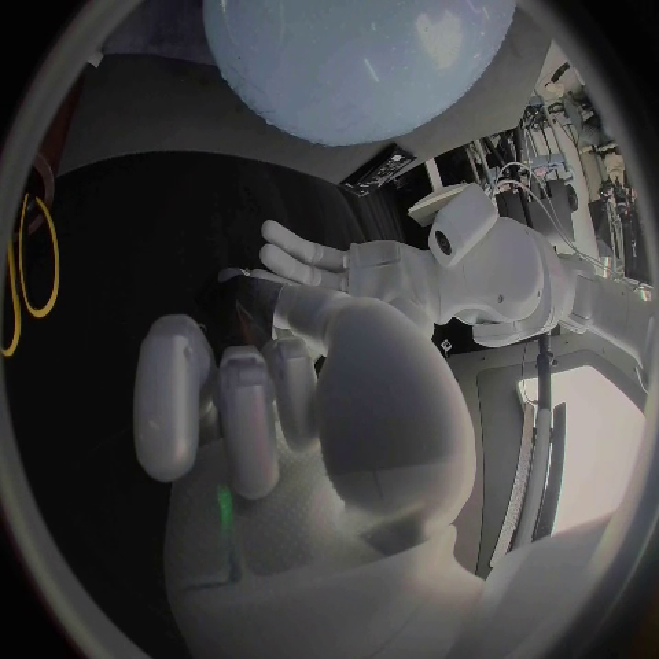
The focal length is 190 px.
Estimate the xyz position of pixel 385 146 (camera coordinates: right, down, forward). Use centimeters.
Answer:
(14.8, -36.0, 35.5)

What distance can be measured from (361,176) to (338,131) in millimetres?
448

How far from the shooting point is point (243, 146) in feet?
0.762

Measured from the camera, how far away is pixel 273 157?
291 mm

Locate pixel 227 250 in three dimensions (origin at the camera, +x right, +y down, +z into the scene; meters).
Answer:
(-0.320, -0.207, 0.536)

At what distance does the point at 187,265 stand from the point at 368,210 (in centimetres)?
153.2

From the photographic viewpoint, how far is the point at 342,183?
1.590ft

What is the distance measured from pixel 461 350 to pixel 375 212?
2381 millimetres

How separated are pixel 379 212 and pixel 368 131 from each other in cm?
199.1

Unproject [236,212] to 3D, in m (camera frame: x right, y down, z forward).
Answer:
(-0.313, -0.335, 0.566)

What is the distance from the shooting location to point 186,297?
428 millimetres

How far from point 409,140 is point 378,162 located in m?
0.097

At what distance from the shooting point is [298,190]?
0.833m

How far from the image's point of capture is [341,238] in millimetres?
1106

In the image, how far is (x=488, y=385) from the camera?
1.774m

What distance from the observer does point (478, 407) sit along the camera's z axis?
162.3cm

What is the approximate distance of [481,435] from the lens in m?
1.318

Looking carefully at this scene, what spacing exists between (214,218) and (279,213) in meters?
0.301
